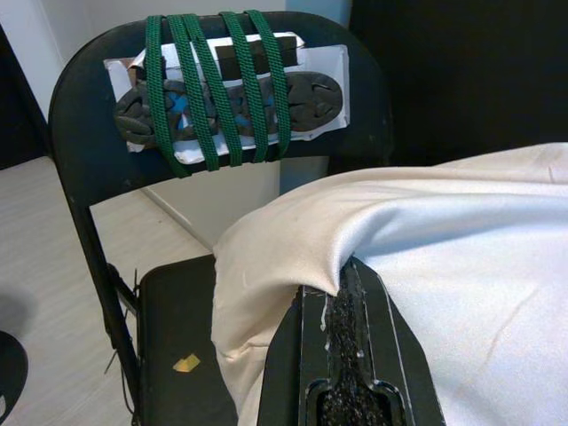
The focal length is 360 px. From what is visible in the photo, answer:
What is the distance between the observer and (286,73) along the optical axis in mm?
403

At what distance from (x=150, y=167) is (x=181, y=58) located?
12.5 cm

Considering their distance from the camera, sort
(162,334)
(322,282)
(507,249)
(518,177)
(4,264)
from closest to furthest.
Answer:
(322,282), (507,249), (518,177), (162,334), (4,264)

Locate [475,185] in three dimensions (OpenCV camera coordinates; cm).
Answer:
(7.2, -1.1, 13.9)

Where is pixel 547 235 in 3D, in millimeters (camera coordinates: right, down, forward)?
(90, 8, 126)

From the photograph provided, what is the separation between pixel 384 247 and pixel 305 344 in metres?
0.044

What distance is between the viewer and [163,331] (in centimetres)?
50.6

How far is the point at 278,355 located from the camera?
7.4cm

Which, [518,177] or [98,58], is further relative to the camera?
[98,58]

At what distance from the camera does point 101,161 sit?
0.399 meters

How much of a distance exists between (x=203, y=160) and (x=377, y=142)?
0.756ft

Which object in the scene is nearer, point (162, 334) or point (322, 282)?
point (322, 282)

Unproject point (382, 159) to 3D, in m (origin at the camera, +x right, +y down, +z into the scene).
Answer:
(0.130, -0.075, 0.499)

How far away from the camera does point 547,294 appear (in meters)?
0.110

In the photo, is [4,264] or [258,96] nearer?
[258,96]

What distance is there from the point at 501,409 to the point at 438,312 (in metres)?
0.025

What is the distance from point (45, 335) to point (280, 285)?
102.8 cm

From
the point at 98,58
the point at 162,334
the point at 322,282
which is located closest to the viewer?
the point at 322,282

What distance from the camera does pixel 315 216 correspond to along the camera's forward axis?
111 millimetres

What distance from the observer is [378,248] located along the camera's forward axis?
10.5 cm

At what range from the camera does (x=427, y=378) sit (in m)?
0.066

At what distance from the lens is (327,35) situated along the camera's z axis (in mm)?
431

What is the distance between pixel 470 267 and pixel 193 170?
36.6 cm
